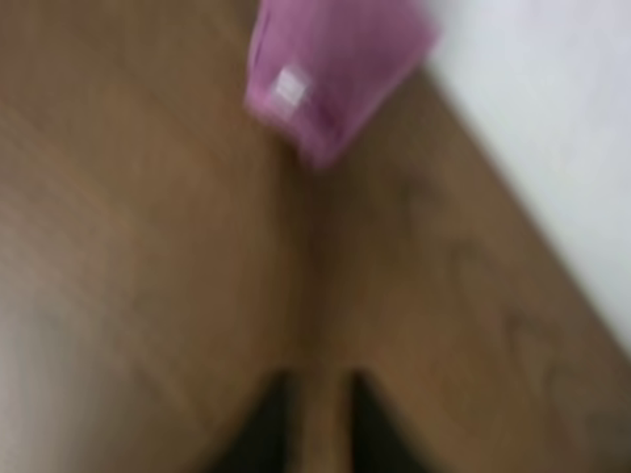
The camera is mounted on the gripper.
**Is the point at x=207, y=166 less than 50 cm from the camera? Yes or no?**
yes

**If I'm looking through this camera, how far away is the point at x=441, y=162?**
39.6 cm

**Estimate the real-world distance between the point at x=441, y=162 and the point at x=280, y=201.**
16.2 cm

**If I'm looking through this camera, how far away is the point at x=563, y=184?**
42.4 cm

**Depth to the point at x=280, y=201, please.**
33.3 cm

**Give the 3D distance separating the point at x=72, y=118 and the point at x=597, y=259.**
52.5 cm

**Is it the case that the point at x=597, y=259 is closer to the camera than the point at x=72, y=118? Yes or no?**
no

